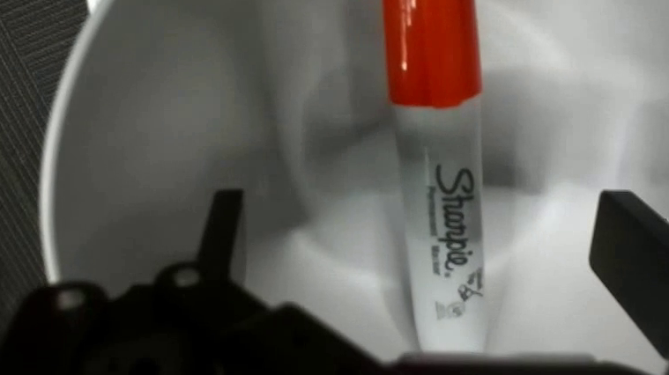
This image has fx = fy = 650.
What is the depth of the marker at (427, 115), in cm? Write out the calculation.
True span ~ 2.0 cm
Edges: (394, 118), (480, 111)
Span in pixels = sqrt((480 - 394)**2 + (118 - 111)**2) = 86 px
Depth = focal length * true span / span in pixels = 650 * 2.0 / 86 = 15.1 cm
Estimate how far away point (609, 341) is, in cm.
17.7
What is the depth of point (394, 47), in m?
0.152
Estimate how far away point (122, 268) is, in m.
0.143
